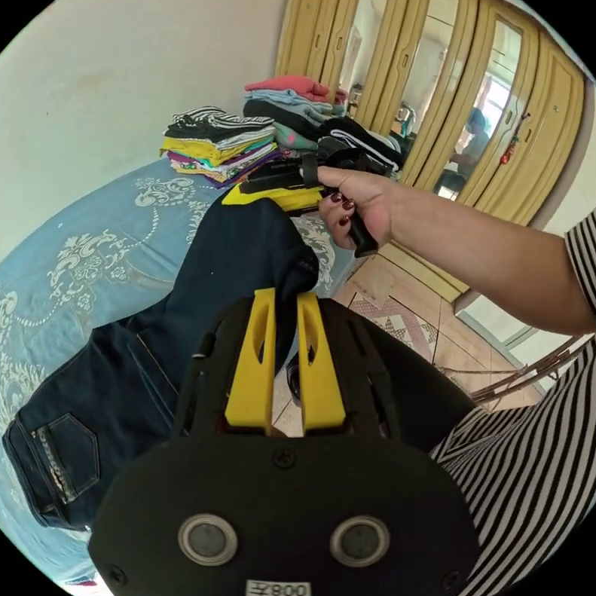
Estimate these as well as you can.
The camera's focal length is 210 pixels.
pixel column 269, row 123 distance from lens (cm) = 90
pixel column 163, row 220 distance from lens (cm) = 75
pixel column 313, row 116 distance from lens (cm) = 113
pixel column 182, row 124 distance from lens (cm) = 78
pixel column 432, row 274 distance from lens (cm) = 198
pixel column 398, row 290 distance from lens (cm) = 201
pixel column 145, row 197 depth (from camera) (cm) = 82
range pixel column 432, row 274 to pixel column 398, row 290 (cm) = 43
